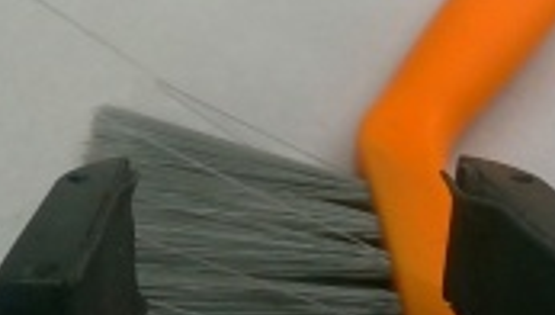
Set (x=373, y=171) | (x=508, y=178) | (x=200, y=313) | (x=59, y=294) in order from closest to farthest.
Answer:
(x=59, y=294)
(x=508, y=178)
(x=200, y=313)
(x=373, y=171)

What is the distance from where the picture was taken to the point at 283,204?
0.492 feet

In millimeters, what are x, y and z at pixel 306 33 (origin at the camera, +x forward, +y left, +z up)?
(182, -7, 32)

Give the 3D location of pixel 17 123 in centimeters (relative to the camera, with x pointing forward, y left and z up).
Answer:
(17.0, 6.5, 0.8)

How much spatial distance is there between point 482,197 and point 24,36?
0.139 m

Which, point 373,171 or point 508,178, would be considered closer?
point 508,178

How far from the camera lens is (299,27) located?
184 millimetres

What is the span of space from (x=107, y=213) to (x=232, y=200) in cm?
6.9

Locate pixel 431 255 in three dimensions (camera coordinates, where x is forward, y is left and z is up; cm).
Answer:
(13.1, -2.8, -1.8)

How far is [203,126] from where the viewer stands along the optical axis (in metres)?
0.167

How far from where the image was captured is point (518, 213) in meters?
0.083

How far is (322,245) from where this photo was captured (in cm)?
14.0

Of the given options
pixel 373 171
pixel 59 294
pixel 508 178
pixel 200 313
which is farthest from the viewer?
pixel 373 171

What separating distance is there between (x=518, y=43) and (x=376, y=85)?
0.111 feet

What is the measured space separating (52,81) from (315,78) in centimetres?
6.7

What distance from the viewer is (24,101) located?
17.3 centimetres

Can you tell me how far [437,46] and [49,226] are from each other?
11.6cm

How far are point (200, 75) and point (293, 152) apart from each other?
33 millimetres

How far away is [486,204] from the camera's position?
8.7cm

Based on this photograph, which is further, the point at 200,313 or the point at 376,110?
the point at 376,110

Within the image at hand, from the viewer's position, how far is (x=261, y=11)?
7.35 inches

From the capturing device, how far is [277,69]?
17.6 centimetres

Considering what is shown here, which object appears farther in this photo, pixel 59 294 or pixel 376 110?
pixel 376 110
